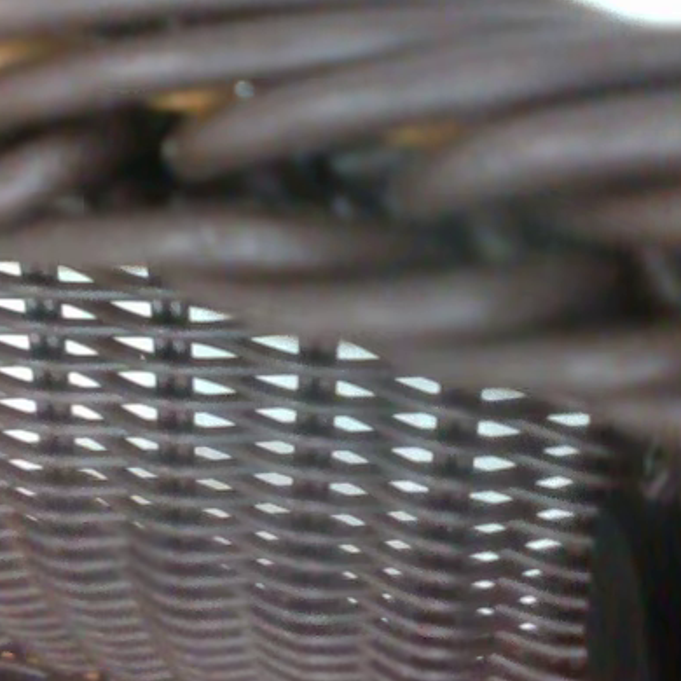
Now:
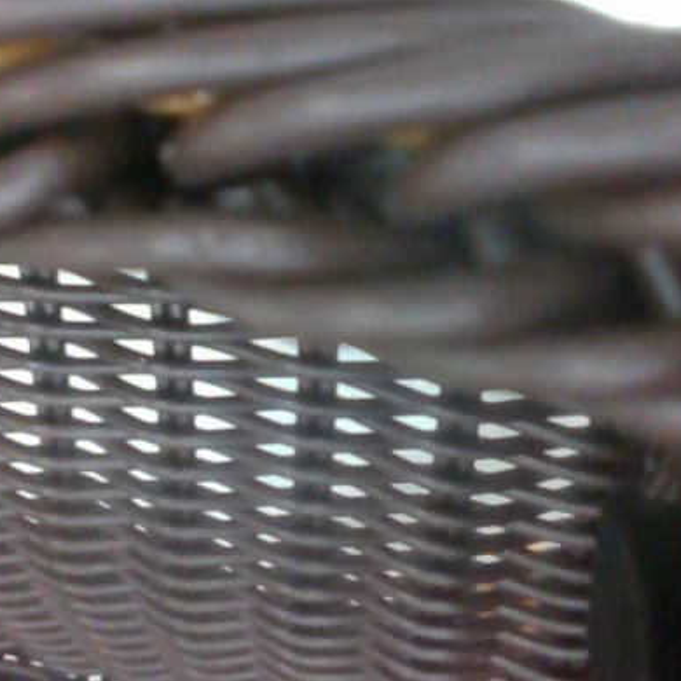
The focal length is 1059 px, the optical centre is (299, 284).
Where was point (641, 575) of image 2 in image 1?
on the gripper
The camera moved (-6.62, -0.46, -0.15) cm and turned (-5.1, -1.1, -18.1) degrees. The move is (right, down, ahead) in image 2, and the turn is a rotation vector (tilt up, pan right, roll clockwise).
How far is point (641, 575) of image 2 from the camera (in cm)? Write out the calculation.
In image 1: it moves with the camera, so can't triangulate
Estimated depth ~ 10.5 cm
